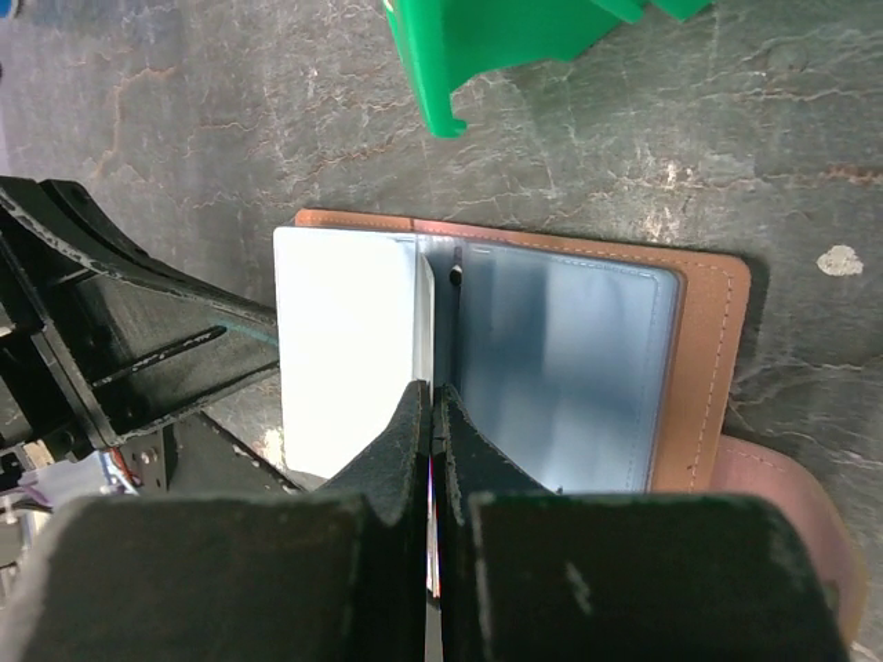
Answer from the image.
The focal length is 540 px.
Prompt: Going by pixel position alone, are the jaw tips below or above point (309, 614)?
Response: Above

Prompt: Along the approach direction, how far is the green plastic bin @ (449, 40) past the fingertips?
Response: Approx. 18 millimeters

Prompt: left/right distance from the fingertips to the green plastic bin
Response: Right by 4 millimeters

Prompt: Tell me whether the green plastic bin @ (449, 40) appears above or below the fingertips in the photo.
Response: Above

